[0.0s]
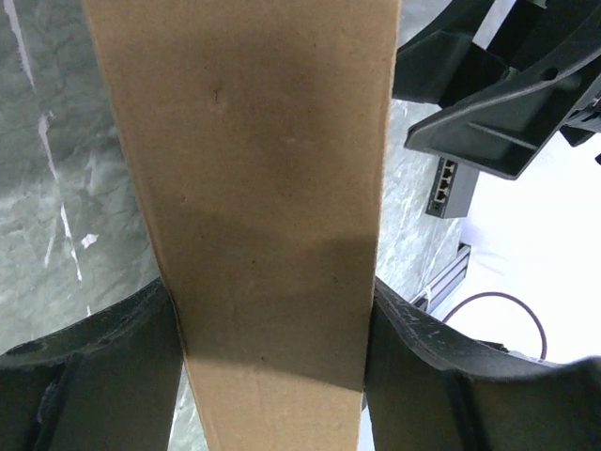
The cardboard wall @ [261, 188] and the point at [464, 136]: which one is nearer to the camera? Pretty sure it's the cardboard wall @ [261, 188].
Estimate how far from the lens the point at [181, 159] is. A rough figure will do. The depth is 9 cm.
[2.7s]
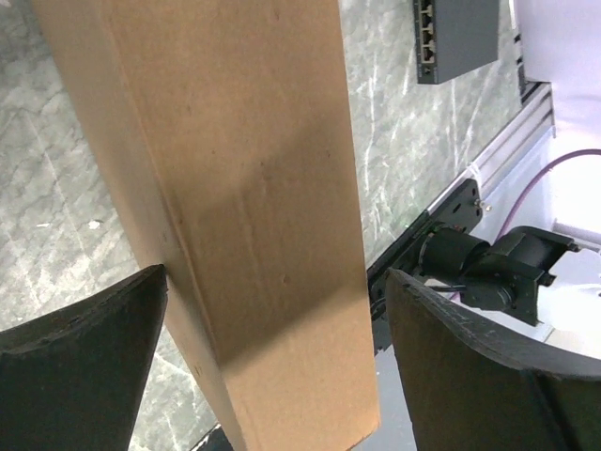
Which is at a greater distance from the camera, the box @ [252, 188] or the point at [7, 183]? The point at [7, 183] lies farther out.
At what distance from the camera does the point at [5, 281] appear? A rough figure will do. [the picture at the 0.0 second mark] That's 18 cm.
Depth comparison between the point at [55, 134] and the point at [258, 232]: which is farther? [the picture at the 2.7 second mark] The point at [55, 134] is farther.
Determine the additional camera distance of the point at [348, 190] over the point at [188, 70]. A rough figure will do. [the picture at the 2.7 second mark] The gap is 3 cm.
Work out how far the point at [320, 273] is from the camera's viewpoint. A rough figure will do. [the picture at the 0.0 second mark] Roughly 11 cm.
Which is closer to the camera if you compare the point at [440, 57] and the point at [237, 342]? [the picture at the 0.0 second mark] That would be the point at [237, 342].
